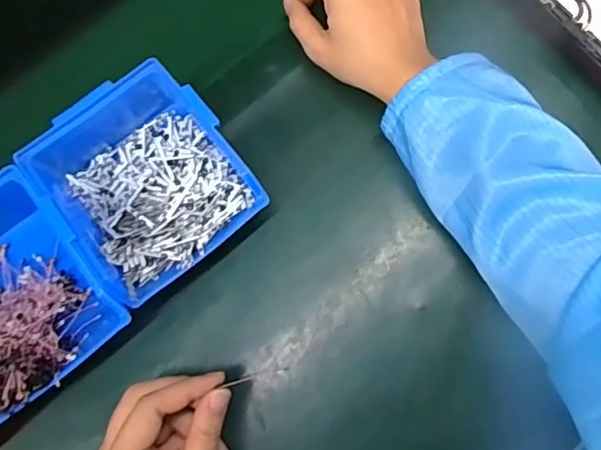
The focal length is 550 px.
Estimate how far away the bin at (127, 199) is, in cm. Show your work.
Endpoints: (83, 99), (201, 260)
Actual size ≈ 14.9 cm
Size in pixels = sqrt((201 - 83)^2 + (260 - 99)^2) = 200 px
Distance from the camera = focal length * actual size / size in pixels = 550 * 14.9 / 200 = 41.0 cm
